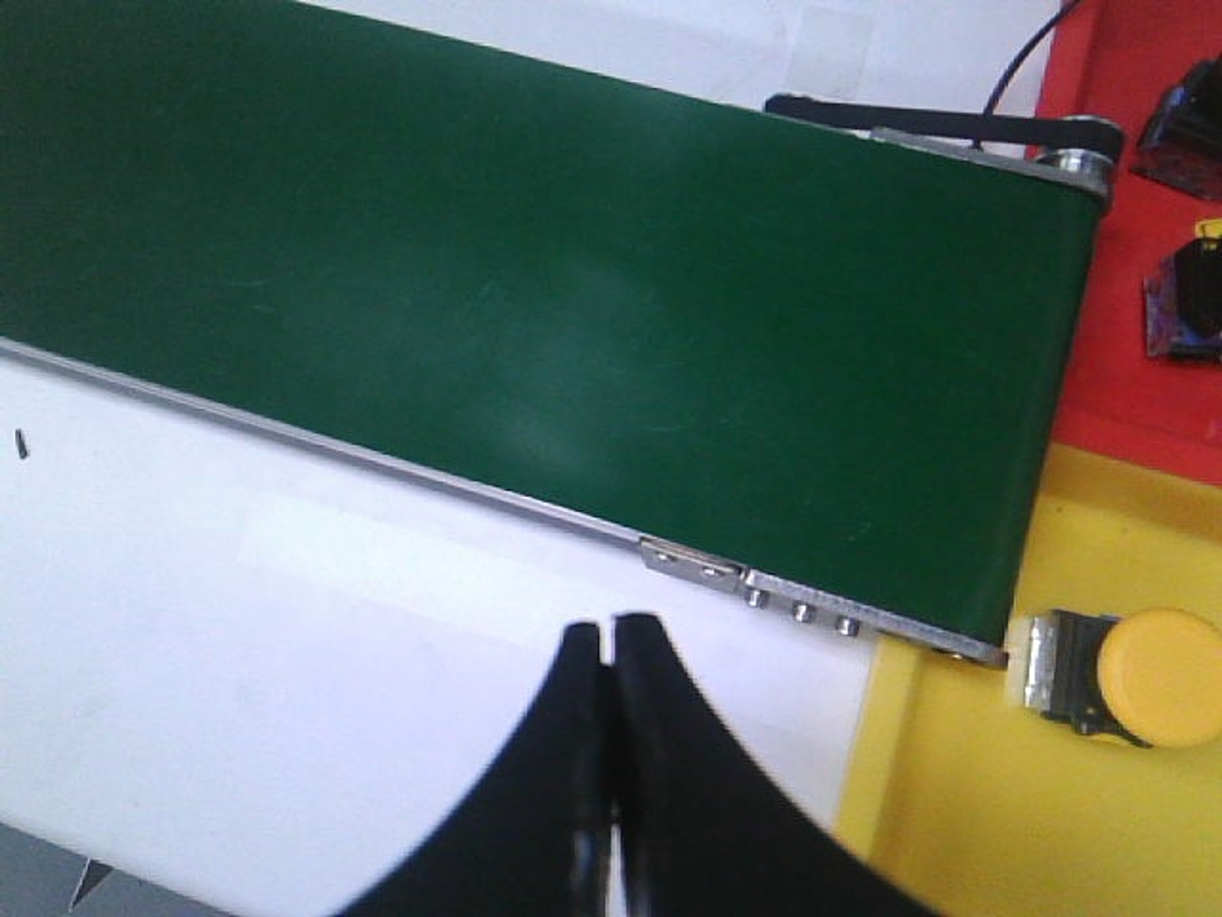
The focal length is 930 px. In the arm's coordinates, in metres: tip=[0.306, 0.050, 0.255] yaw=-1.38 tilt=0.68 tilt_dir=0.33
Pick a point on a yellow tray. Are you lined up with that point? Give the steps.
Yellow tray: pixel (999, 812)
Where the gripper would land if lowered straight down: (686, 717)
Error right in the image ≈ 0.101 m
Error up in the image ≈ -0.033 m
Image right, in the arm's axes = (cos(yaw), sin(yaw)) = (cos(-1.38), sin(-1.38)) = (0.190, -0.982)
Image up, in the arm's axes = (-sin(yaw), cos(yaw)) = (0.982, 0.190)
Move = error right × image right + error up × image up = 0.101 × (0.190, -0.982) + (-0.033) × (0.982, 0.190) = (-0.013, -0.105) m
New position = tip + move = (0.306, 0.050) + (-0.013, -0.105) = (0.293, -0.055) m
Length of the move = √((-0.013)² + (-0.105)²) = 0.106 m
Lined up (within 0.02 m)? 0.106 ≥ 0.02, so no
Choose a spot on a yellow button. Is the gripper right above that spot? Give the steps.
Yellow button: pixel (1159, 658)
Where the gripper would land if lowered straight down: (686, 717)
Error right in the image ≈ 0.129 m
Error up in the image ≈ 0.012 m
Image right, in the arm's axes = (cos(yaw), sin(yaw)) = (cos(-1.38), sin(-1.38)) = (0.190, -0.982)
Image up, in the arm's axes = (-sin(yaw), cos(yaw)) = (0.982, 0.190)
Move = error right × image right + error up × image up = 0.129 × (0.190, -0.982) + 0.012 × (0.982, 0.190) = (0.036, -0.124) m
New position = tip + move = (0.306, 0.050) + (0.036, -0.124) = (0.342, -0.074) m
Length of the move = √(0.036² + (-0.124)²) = 0.129 m
Lined up (within 0.02 m)? 0.129 ≥ 0.02, so no
